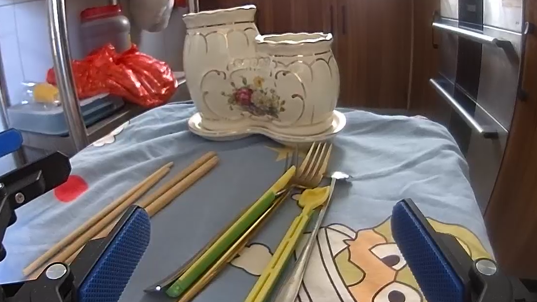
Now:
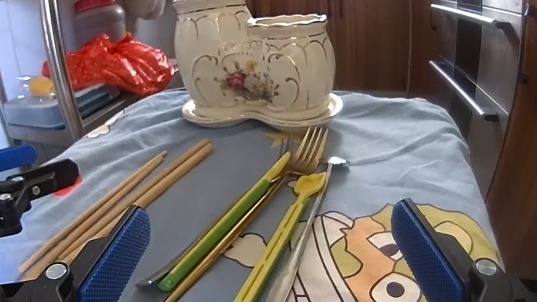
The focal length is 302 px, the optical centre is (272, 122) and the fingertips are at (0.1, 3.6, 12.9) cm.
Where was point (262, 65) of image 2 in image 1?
[269, 81]
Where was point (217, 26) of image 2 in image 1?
[226, 42]
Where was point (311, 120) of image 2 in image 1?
[316, 136]
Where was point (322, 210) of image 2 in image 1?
[326, 222]
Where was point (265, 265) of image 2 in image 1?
[271, 273]
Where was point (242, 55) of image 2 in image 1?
[250, 71]
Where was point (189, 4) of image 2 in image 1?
[199, 19]
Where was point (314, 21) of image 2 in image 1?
[321, 39]
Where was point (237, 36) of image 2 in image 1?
[245, 52]
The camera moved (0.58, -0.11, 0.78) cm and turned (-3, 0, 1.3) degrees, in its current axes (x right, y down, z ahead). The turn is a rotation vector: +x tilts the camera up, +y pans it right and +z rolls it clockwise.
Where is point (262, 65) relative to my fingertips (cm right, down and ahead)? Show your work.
Same point in image 1: (269, 81)
Lens distortion: small
With the camera's turn undone = (269, 81) rotated by (3, 0, -1.3) degrees = (268, 65)
Parallax in x = 268 - 262 = 6 px, too small to triangulate
Estimated depth ≈ 28.1 cm
Right of the camera = (x - centre x) * depth / focal length = (262 - 272) * 28.1 / 302 = -0.9 cm
Down from the camera = (y - centre y) * depth / focal length = (65 - 122) * 28.1 / 302 = -5.3 cm
Offset = (right, down, depth) - fingertips = (-0.9, -5.3, 28.1) - (0.1, 3.6, 12.9) = (-1.0, -8.9, 15.2) cm
Between the fingers? no
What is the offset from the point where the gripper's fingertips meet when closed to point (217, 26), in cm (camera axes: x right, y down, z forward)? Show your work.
Same point in image 1: (226, 42)
Lens distortion: small
With the camera's turn undone = (226, 42) rotated by (3, 0, -1.3) degrees = (223, 26)
Parallax in x = 223 - 217 = 6 px, too small to triangulate
Estimated depth ≈ 28.3 cm
Right of the camera ≈ -5.4 cm
Down from the camera ≈ -9.4 cm
Offset = (right, down, depth) - fingertips = (-5.4, -9.4, 28.3) - (0.1, 3.6, 12.9) = (-5.5, -13.0, 15.4) cm
Between the fingers? no
